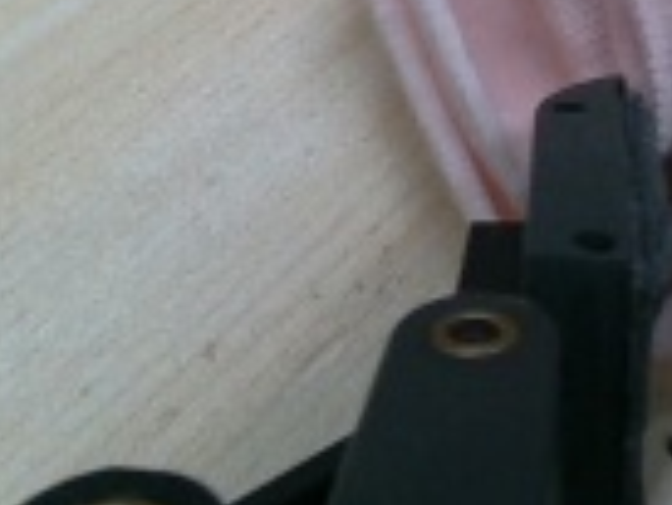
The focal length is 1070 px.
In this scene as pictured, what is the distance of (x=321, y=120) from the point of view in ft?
0.398

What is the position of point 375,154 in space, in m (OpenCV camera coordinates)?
(0.005, -0.011, 0.119)

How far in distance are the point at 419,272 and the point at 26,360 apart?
38mm

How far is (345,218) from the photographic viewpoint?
117 millimetres

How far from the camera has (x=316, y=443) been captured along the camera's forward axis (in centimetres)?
10.7

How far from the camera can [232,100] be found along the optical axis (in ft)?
0.401

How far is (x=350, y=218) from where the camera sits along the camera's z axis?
0.117 meters

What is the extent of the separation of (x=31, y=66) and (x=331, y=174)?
3.4cm

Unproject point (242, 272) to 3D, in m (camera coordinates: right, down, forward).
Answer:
(-0.009, 0.002, 0.114)

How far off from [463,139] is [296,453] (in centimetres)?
3.5

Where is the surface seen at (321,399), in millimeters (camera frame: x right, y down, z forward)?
(-1, 14, 109)

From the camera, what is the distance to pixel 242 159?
11.9 cm

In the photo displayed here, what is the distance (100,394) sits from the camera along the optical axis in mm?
110

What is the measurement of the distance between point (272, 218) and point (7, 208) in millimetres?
26

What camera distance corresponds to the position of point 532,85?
0.102 m

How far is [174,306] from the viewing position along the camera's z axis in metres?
0.113
